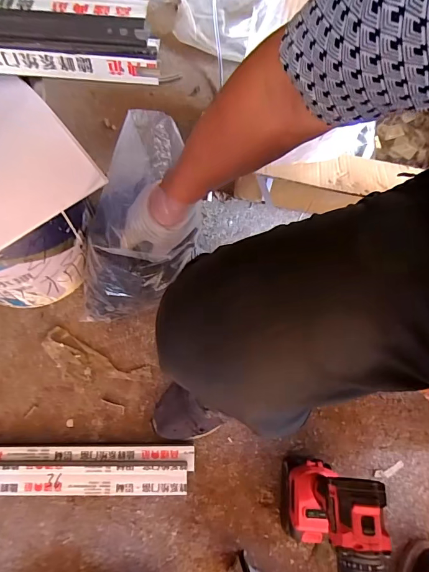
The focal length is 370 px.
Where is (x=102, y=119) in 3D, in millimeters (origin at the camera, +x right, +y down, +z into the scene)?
(-262, -381, 867)

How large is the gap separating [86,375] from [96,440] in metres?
0.115

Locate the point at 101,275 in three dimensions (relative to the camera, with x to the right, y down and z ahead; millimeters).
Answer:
(-191, -14, 616)

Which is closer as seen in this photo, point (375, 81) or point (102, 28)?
point (375, 81)

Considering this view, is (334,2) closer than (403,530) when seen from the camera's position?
Yes

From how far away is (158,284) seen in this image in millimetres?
613

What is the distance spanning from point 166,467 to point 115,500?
0.339 ft

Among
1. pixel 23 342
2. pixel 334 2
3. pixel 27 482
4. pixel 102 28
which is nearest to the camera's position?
pixel 334 2

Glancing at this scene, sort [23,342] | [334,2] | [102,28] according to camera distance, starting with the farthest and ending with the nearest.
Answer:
[23,342], [102,28], [334,2]

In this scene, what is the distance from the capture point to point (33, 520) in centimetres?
58.0

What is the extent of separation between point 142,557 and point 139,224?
52.5cm

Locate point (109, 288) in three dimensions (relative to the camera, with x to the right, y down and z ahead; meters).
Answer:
(-0.181, 0.008, 0.626)

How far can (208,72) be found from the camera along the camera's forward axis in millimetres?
927

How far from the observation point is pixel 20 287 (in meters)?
0.607

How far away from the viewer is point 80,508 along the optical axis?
589 millimetres

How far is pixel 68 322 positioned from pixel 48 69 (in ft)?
1.408

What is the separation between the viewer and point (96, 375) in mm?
663

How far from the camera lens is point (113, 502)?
59.7cm

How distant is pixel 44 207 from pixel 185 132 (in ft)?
2.004

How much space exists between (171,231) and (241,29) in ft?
2.305

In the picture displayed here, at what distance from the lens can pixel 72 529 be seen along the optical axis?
57.9cm

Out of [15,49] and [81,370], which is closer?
[15,49]

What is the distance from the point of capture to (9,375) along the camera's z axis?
2.149 ft
